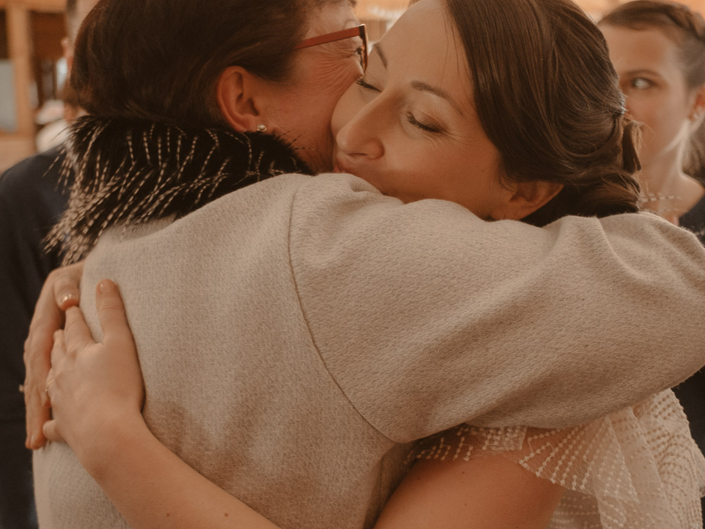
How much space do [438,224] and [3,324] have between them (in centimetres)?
118

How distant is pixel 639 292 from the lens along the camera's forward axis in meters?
0.68

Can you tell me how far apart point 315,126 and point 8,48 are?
12.6 metres

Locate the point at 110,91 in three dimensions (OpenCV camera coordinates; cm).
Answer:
(-26, -19, 90)

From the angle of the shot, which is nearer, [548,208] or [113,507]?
[113,507]

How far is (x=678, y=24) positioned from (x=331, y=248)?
4.93 ft

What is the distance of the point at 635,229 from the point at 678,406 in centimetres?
30

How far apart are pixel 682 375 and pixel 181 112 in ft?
1.86

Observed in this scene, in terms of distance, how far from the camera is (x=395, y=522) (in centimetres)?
73

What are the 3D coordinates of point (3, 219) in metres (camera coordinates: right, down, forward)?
(-0.68, -0.09, 1.59)

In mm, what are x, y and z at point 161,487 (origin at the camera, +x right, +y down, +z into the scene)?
(-169, 197, 716)

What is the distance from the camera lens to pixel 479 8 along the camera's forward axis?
35.0 inches

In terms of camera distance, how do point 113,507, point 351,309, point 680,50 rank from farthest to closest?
point 680,50 → point 113,507 → point 351,309

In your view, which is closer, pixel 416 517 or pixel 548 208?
pixel 416 517

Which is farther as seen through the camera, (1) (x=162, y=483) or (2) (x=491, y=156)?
(2) (x=491, y=156)

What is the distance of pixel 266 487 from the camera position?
28.7 inches

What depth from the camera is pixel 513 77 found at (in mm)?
878

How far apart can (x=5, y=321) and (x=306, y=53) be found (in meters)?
0.95

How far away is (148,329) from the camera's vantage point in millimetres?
784

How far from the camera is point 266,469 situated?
723 mm

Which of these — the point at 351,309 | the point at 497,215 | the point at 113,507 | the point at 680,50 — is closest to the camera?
the point at 351,309

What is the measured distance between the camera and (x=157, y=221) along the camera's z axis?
0.83 m

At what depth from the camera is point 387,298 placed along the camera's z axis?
66cm
